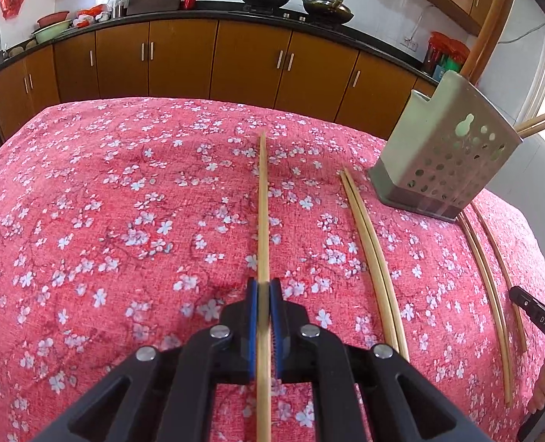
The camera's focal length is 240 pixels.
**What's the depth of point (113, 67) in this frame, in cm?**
94.0 centimeters

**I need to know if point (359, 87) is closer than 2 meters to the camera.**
Yes

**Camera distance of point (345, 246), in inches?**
6.4 inches

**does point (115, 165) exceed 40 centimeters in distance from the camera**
No

